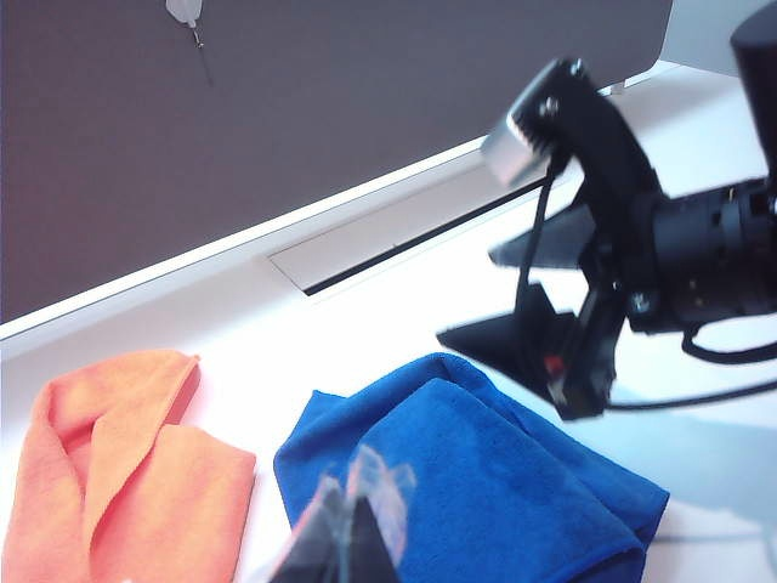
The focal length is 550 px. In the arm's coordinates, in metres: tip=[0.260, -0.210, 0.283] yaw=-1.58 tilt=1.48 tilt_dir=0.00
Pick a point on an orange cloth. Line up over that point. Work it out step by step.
Orange cloth: pixel (134, 497)
Spot straight below the gripper: below the image
Error right in the image ≈ -0.192 m
Error up in the image ≈ 0.169 m
Image right, in the arm's axes = (cos(yaw), sin(yaw)) = (cos(-1.58), sin(-1.58)) = (-0.009, -1.000)
Image up, in the arm's axes = (-sin(yaw), cos(yaw)) = (1.000, -0.009)
Move = error right × image right + error up × image up = -0.192 × (-0.009, -1.000) + 0.169 × (1.000, -0.009) = (0.171, 0.190) m
New position = tip + move = (0.260, -0.210) + (0.171, 0.190) = (0.431, -0.020) m
Length of the move = √(0.171² + 0.190²) = 0.256 m
Lined up before moving (within 0.02 m)? 0.256 ≥ 0.02, so no
